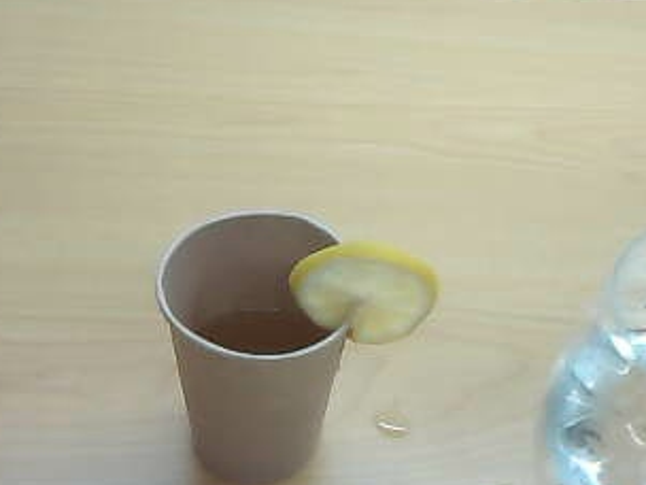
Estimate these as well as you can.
Between the spot at pixel (x=134, y=392) and the spot at pixel (x=126, y=94), the one that lies farther from the camera is the spot at pixel (x=126, y=94).
Of the spot at pixel (x=630, y=188) and the spot at pixel (x=166, y=15), the one sitting further away is the spot at pixel (x=166, y=15).
As for the spot at pixel (x=511, y=81) and the spot at pixel (x=35, y=390), the farther away is the spot at pixel (x=511, y=81).
The distance from the camera to the spot at pixel (x=56, y=428) is 42.7 cm.
